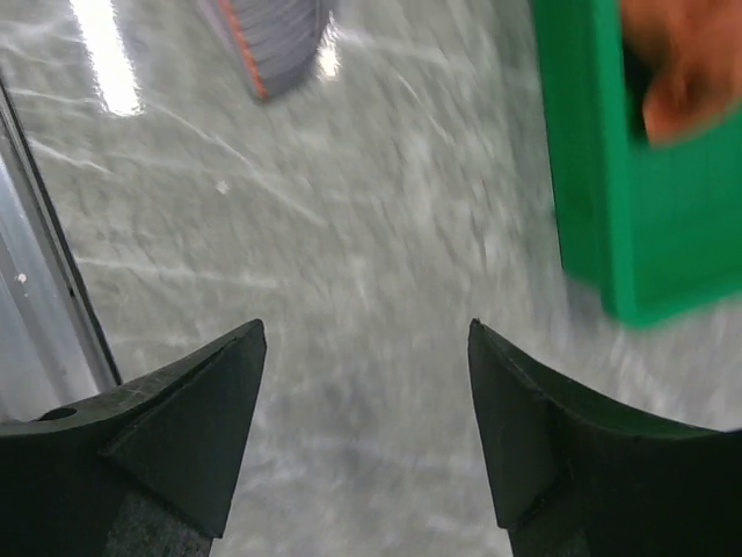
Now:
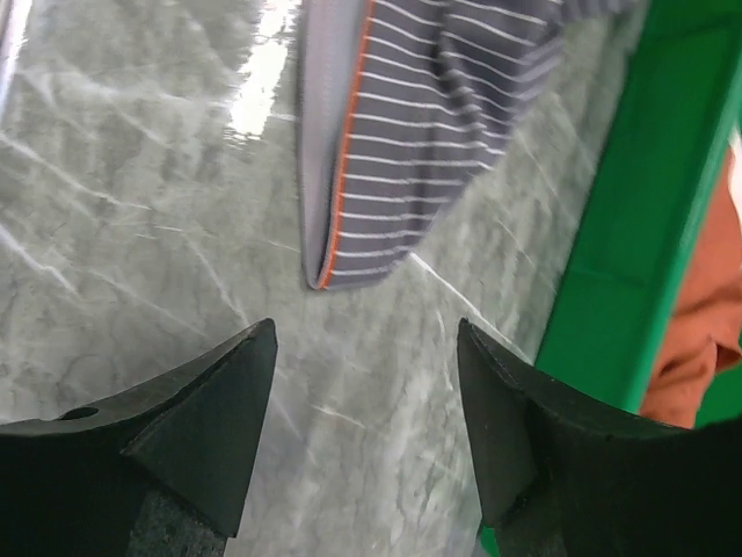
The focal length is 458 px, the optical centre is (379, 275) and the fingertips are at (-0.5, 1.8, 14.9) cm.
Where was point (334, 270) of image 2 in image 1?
[262, 78]
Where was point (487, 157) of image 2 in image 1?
out of view
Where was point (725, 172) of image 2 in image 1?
out of view
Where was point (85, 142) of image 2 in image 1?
[54, 69]
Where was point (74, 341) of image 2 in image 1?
[127, 204]
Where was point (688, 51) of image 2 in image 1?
out of view
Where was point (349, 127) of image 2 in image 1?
out of view
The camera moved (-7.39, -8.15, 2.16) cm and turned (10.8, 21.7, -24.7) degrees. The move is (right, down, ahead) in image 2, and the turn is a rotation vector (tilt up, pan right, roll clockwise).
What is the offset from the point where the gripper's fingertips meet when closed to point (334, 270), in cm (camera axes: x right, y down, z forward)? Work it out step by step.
In image 1: (262, 78)
Lens distortion: small
With the camera's turn undone = (262, 78) rotated by (-10.8, -21.7, 24.7) degrees = (160, 81)
Shift in y = 81 - 270 = -189 px
Pixels from centre = 81 - 275 = -194 px
Depth = (focal length * move down - pixels from centre * move ahead) / shift = (458 * (-8.15) - (-194) * 2.16) / (-189) = (-3732.7 - (-419.04)) / (-189) = -3313.66 / (-189) = 17.5 cm
Right of the camera = (x - centre x) * depth / focal length = (334 - 379) * 17.5 / 458 = -1.7 cm
Down from the camera = (y - centre y) * depth / focal length = (270 - 275) * 17.5 / 458 = -0.2 cm
Offset = (right, down, depth) - fingertips = (-1.7, -0.2, 17.5) - (-0.5, 1.8, 14.9) = (-1.2, -2.0, 2.6) cm
Between the fingers? no
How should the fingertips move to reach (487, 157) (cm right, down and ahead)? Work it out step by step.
In image 1: out of view, so can't triangulate
Estimated depth ≈ 18.4 cm
Right of the camera = (x - centre x) * depth / focal length = (487 - 379) * 18.4 / 458 = 4.3 cm
Down from the camera = (y - centre y) * depth / focal length = (157 - 275) * 18.4 / 458 = -4.7 cm
Offset = (right, down, depth) - fingertips = (4.3, -4.7, 18.4) - (-0.5, 1.8, 14.9) = (4.8, -6.5, 3.5) cm
Between the fingers? no
